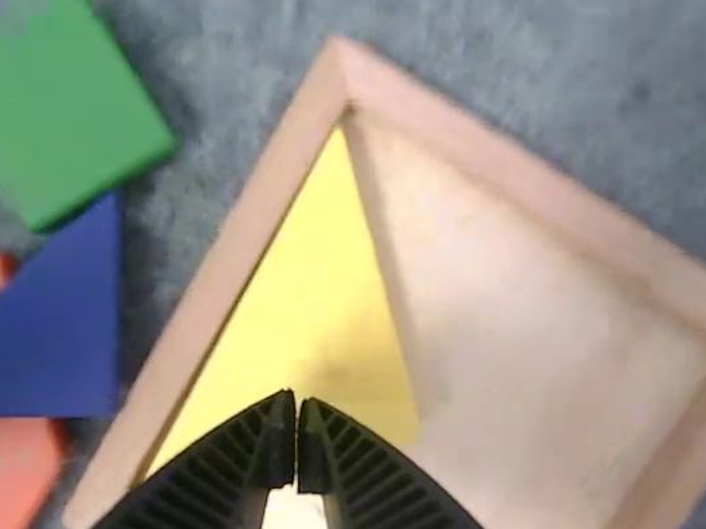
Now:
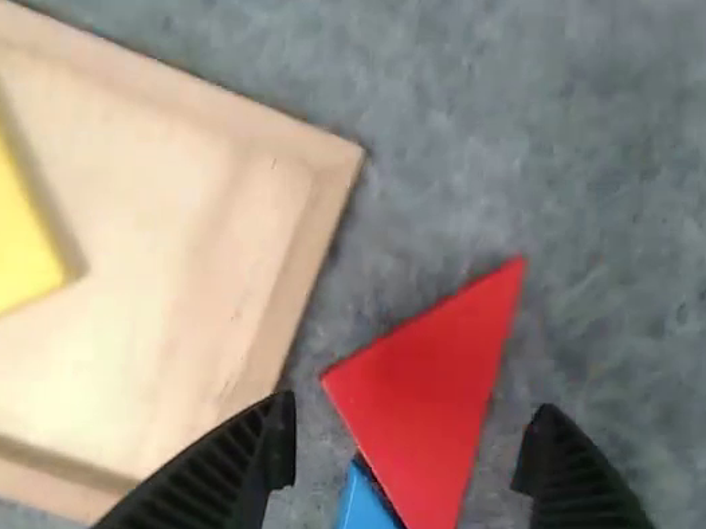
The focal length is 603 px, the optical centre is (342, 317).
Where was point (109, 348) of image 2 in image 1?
hidden
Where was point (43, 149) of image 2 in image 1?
[408, 258]
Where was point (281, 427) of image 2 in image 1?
on the gripper
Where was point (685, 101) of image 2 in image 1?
out of view
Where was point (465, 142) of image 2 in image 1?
out of view
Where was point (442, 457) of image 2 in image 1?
out of view
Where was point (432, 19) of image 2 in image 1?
out of view
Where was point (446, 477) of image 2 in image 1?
out of view
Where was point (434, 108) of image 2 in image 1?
out of view
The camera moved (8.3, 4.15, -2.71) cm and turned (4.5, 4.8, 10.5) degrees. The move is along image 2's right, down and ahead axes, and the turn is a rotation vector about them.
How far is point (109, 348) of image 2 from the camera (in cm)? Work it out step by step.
Match in image 1: hidden, so can't triangulate
Depth by eye ≈ 16.8 cm
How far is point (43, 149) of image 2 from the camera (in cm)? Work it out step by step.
Match in image 1: (408, 258)
Lens distortion: small
Without the rotation = (408, 258) rotated by (-4.5, -4.8, -10.5) degrees = (350, 299)
Shift in x = 350 - 43 = 307 px
Pixels from centre = 350 - 342 = 8 px
Depth = (focal length * move right - pixels from centre * move ahead) / shift = (603 * 8.3 - 8 * (-2.71)) / 307 = (5004.9 - (-21.68)) / 307 = 5026.58 / 307 = 16.4 cm
